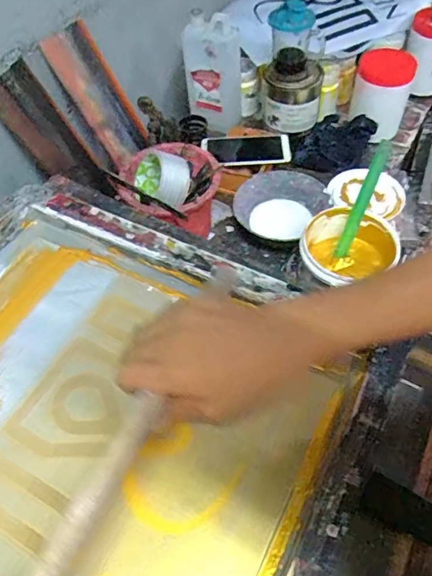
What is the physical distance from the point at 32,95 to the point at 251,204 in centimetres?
37.7

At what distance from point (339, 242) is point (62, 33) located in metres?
0.518

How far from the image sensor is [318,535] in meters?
0.335

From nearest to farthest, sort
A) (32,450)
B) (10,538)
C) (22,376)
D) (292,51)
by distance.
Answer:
(10,538) → (32,450) → (22,376) → (292,51)

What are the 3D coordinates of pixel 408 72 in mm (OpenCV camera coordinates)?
(349, -390, 807)

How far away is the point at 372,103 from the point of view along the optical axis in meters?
0.858

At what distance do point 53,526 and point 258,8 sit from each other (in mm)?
984

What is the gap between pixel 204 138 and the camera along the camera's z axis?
838mm

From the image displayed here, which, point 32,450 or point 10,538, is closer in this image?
point 10,538

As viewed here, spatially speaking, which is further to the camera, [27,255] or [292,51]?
[292,51]

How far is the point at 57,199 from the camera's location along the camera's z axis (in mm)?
564

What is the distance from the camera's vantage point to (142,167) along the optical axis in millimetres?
699

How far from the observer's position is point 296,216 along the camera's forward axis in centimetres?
76.1

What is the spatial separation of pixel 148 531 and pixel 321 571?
0.142 m

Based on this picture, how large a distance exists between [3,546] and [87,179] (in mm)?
520

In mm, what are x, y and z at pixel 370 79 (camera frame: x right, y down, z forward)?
(276, -372, 797)

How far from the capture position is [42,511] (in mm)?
387

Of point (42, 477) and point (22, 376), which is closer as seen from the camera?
point (42, 477)

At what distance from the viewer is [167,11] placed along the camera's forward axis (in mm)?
981

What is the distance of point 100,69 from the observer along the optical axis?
2.414 feet

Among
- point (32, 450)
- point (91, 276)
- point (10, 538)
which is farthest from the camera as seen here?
point (91, 276)

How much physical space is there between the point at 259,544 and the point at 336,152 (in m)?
0.697

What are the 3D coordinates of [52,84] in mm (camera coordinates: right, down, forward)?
(-251, -311, 688)
